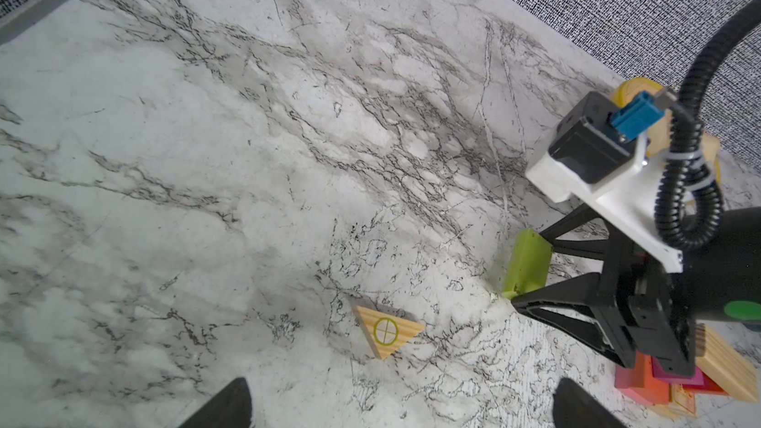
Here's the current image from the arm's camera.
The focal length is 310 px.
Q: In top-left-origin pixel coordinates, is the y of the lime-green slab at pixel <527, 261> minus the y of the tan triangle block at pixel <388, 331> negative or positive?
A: Negative.
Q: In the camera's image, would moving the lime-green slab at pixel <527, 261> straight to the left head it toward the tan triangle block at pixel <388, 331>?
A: Yes.
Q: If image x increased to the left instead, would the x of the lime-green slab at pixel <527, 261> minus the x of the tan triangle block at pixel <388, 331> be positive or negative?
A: Negative.
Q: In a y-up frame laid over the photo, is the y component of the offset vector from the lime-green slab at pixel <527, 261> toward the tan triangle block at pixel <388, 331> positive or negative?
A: Negative.
